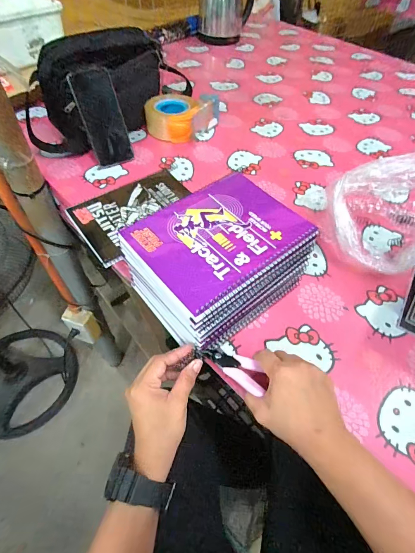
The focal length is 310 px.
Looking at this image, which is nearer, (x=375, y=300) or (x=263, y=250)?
(x=263, y=250)

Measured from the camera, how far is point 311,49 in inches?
43.32

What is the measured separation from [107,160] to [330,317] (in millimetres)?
521

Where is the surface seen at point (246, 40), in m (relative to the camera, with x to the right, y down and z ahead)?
(0.146, -0.871, 1.132)

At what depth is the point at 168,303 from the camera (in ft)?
1.213

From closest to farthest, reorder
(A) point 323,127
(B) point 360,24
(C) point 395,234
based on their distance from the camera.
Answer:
(C) point 395,234, (A) point 323,127, (B) point 360,24

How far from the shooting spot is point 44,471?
3.454 feet

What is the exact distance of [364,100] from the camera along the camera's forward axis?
0.868 m

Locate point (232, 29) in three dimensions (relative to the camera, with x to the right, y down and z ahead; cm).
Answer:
(8.8, -86.7, 107.8)

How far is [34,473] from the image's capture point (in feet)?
3.420

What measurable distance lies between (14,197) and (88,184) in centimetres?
13.6

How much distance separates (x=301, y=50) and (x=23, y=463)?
173.2cm

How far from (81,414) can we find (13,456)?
0.235 meters

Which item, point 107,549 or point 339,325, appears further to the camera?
point 339,325

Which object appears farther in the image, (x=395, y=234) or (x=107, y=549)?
(x=395, y=234)

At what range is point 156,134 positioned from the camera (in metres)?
0.690

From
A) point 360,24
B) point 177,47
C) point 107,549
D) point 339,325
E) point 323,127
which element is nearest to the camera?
point 107,549

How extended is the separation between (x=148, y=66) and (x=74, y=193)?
13.24 inches

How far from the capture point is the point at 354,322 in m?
0.436

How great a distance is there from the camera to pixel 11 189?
55.9cm

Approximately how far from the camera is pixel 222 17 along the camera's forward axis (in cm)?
106.3

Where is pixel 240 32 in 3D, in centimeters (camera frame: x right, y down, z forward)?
(12.2, -89.1, 112.1)

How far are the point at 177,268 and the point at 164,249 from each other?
3.3cm
